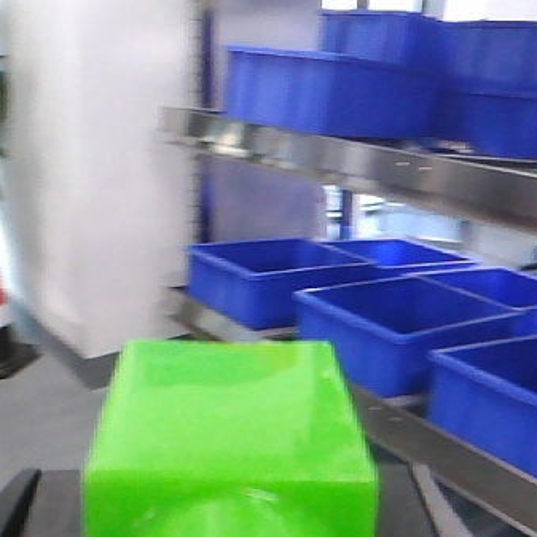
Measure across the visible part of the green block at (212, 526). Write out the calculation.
Real size ≈ 3.1 cm
Edges: (83, 526), (375, 526)
Apparent size = 375 − 83 = 292 px
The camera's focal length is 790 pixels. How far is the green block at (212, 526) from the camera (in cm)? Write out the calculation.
Distance = focal length × real size ÷ apparent size = 790 × 3.1 ÷ 292 = 8.4 cm
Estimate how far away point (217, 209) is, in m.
2.414
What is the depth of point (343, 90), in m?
1.674
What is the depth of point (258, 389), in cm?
10.0
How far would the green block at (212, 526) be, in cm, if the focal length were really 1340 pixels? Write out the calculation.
Distance = focal length × real size ÷ apparent size = 1340 × 3.1 ÷ 292 = 14.2 cm
